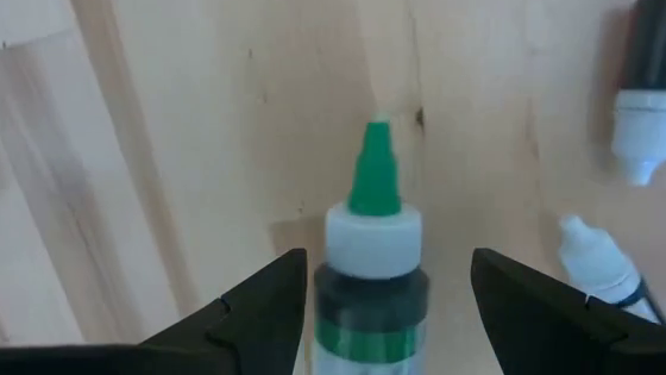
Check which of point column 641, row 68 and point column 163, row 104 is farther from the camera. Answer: point column 163, row 104
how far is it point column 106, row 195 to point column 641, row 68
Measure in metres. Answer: 0.17 m
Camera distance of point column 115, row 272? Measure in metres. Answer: 0.15 m
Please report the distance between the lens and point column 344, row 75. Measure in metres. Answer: 0.12 m
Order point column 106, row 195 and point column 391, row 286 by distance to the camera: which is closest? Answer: point column 391, row 286
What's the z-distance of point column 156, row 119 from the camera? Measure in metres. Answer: 0.13 m
